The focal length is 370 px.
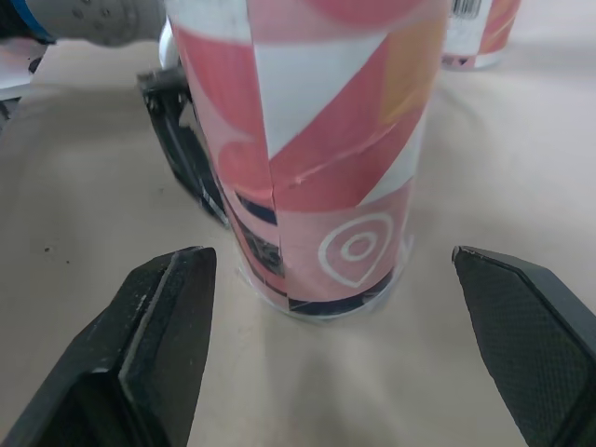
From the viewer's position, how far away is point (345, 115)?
0.242 feet

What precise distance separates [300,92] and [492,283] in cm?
6.1

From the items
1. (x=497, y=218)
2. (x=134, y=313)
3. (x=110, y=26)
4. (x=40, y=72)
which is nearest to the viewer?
(x=134, y=313)

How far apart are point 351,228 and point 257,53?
5.1cm

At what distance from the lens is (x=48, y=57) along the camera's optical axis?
0.32m

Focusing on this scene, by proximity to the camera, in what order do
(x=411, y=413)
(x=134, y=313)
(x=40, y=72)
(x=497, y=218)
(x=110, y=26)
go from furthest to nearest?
(x=40, y=72) > (x=110, y=26) > (x=497, y=218) > (x=411, y=413) > (x=134, y=313)

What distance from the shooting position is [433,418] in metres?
0.10

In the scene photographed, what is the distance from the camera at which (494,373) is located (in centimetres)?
8.3

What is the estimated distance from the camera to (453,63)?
0.27 metres

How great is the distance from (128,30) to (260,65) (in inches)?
8.35

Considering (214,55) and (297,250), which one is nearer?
(214,55)

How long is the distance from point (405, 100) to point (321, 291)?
6.6 centimetres

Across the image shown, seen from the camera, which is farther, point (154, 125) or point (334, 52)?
point (154, 125)

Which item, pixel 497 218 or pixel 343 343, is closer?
pixel 343 343

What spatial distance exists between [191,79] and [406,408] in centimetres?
10.5

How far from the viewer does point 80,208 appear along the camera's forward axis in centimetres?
17.1

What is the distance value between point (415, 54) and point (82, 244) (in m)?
0.15

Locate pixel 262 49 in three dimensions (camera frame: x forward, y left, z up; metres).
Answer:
(0.066, 0.007, 0.032)

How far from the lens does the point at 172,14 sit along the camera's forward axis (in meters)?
0.07

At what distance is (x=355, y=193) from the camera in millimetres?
89

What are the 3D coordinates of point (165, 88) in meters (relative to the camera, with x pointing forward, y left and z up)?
(0.162, 0.061, 0.061)

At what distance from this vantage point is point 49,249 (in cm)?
15.3

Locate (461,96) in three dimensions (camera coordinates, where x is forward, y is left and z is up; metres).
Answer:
(0.243, -0.109, 0.086)
